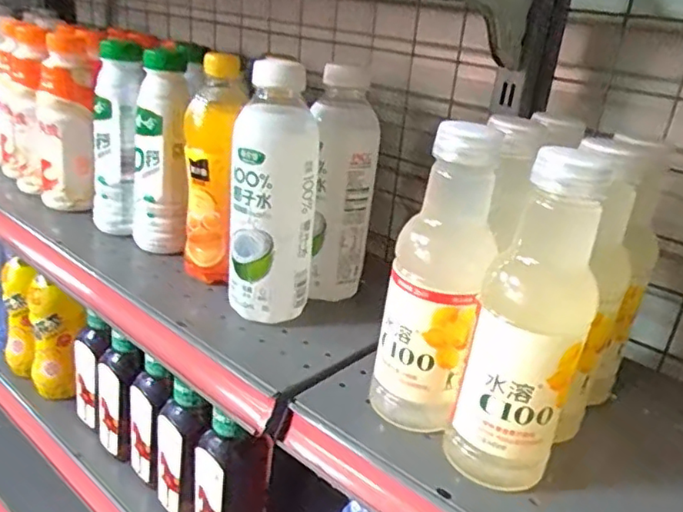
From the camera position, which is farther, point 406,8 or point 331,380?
point 406,8

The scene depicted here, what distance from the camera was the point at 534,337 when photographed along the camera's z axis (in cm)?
32.3

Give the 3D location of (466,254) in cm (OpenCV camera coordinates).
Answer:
(7.8, -0.1, 36.9)

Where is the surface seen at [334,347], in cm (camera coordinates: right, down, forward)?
(-0.5, 7.4, 47.7)

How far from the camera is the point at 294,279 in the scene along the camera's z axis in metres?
0.49

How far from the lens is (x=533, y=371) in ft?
1.06

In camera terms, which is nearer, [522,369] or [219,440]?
[522,369]

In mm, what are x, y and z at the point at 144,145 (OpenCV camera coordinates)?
(-195, -109, 582)

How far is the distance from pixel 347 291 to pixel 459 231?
0.691ft

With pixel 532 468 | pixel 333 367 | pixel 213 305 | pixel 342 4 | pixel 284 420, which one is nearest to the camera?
pixel 532 468

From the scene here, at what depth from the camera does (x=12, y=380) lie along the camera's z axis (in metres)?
0.86

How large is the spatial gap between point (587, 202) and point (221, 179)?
1.065 ft

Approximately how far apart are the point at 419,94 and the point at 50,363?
0.60 m

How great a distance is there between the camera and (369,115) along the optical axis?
0.52 metres

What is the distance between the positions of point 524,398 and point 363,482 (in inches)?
6.08

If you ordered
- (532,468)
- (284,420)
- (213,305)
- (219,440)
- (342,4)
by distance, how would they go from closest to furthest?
(532,468)
(284,420)
(213,305)
(219,440)
(342,4)

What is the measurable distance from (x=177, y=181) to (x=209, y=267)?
0.10 meters

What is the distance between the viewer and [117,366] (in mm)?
698

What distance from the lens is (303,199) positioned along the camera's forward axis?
47.1cm

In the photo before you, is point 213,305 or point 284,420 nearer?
point 284,420

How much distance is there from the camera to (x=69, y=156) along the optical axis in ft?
2.22

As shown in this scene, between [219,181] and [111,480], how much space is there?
17.41 inches

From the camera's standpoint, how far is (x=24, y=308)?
0.81m
